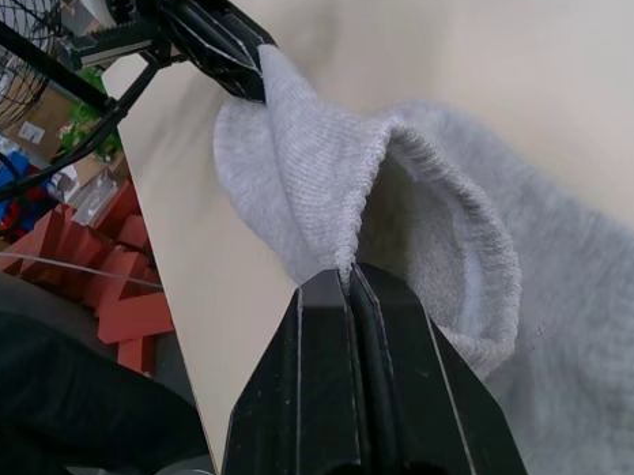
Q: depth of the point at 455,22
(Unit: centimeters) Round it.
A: 26 centimeters.
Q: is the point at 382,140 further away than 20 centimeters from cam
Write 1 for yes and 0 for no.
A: 0
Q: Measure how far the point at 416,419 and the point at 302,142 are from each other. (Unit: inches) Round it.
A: 3 inches.
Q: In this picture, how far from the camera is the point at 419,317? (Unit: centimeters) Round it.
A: 7 centimeters.
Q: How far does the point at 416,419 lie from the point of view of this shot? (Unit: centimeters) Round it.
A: 6 centimeters.
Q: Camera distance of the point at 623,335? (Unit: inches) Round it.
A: 6 inches.
